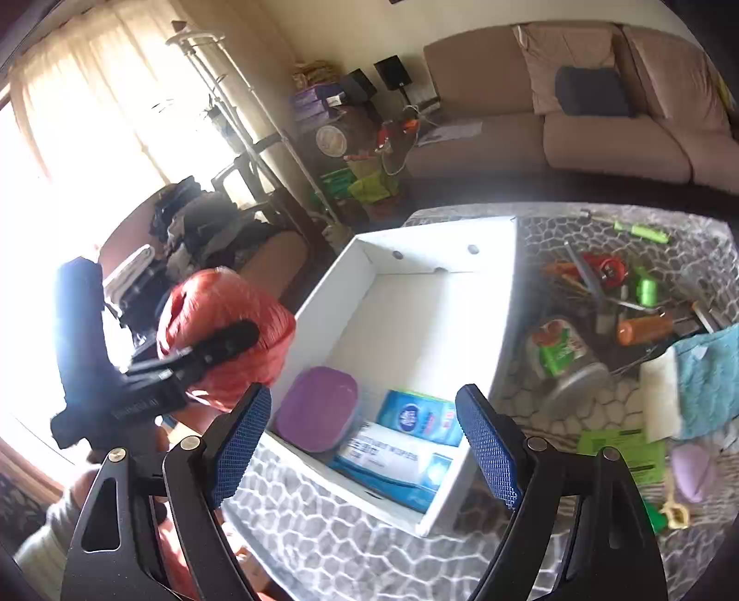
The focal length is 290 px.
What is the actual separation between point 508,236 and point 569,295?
0.405 ft

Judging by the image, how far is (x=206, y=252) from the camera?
36.45 inches

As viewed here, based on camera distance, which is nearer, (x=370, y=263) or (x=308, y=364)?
(x=308, y=364)

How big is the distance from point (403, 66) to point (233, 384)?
1864 millimetres

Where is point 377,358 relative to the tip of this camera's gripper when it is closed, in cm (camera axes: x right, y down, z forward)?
(2.1, 4.6, 31.3)

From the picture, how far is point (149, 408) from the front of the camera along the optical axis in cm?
11.0

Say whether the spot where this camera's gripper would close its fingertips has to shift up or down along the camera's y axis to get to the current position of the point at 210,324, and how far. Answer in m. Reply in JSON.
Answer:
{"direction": "up", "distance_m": 0.026}

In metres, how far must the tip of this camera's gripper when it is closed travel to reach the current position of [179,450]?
0.086

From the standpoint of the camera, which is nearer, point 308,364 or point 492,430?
point 492,430

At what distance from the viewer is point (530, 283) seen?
320 mm

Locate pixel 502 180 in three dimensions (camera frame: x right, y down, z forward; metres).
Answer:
(0.533, -0.482, 0.920)

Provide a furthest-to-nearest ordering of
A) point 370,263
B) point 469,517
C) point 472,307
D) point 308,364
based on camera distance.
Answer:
1. point 370,263
2. point 308,364
3. point 472,307
4. point 469,517

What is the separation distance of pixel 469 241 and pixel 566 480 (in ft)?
1.326

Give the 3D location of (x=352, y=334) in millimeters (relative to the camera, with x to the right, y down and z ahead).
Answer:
(-19, 50, 505)

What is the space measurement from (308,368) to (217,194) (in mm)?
931

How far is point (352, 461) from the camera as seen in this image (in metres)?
0.309

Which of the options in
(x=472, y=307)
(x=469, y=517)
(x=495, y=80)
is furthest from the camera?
(x=495, y=80)

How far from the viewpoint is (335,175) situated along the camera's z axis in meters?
1.661

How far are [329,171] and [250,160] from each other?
2.634 ft

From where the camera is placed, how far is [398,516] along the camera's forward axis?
18.7 cm

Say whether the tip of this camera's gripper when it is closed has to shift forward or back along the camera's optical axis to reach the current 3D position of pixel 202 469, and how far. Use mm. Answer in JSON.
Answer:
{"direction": "back", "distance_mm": 65}

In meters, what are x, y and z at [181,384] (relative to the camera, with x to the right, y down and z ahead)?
(-0.088, 0.037, 0.113)

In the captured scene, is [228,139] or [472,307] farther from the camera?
[228,139]

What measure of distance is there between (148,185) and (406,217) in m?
1.451

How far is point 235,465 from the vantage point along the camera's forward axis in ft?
0.253

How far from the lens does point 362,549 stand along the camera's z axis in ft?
0.801

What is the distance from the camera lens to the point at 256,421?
9.9 centimetres
